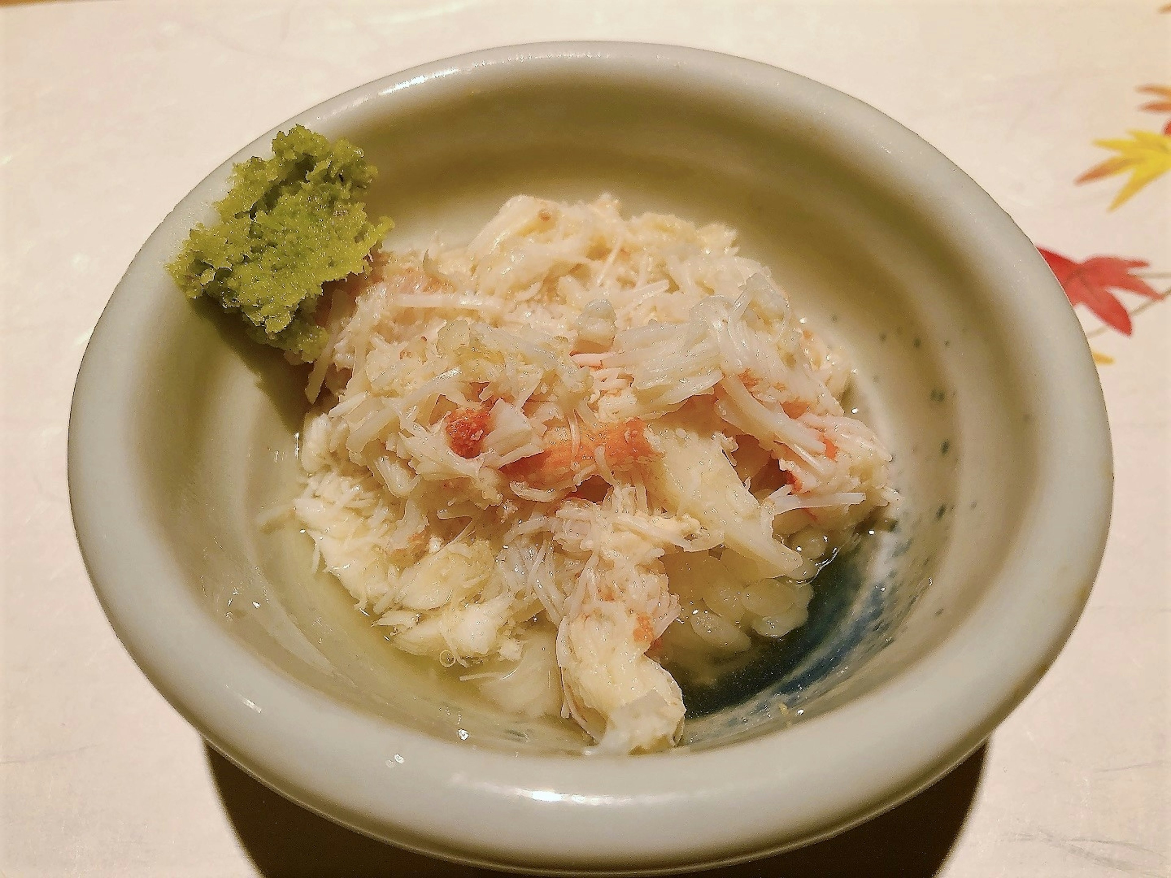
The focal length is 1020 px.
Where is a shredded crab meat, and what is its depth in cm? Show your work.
Pixel: (582, 458)
Edges: (306, 420), (891, 500)
Size in the image = sqrt((891 - 306)**2 + (500 - 420)**2) = 590 px
True size ~ 5.6 cm
Depth = focal length * true size / size in the image = 1020 * 5.6 / 590 = 9.7 cm
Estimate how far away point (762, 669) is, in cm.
9.6
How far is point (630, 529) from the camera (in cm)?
9.2
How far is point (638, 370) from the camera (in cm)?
9.5
